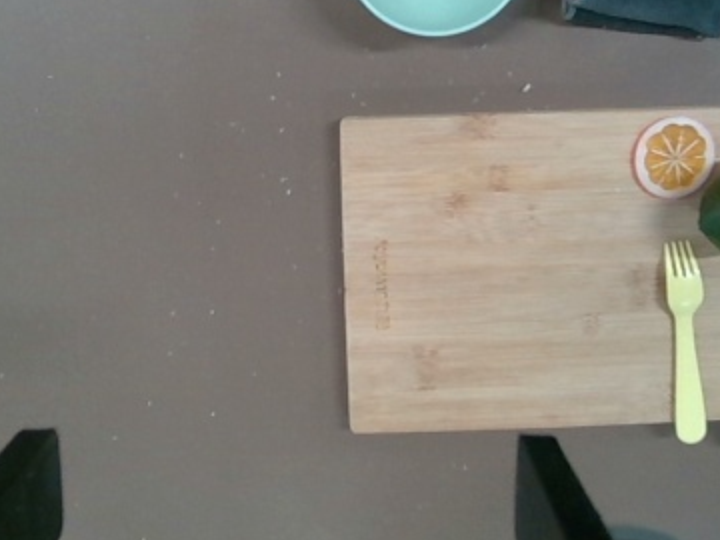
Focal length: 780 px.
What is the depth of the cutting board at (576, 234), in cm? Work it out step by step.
True span ≈ 23.5 cm
Endpoints: (573, 113), (582, 425)
Span in the image = √((582 - 573)² + (425 - 113)²) = 312 px
Depth = focal length · true span / span in the image = 780 · 23.5 / 312 = 58.8 cm
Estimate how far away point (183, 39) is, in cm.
54.0
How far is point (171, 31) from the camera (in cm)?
53.9
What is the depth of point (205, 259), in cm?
56.9
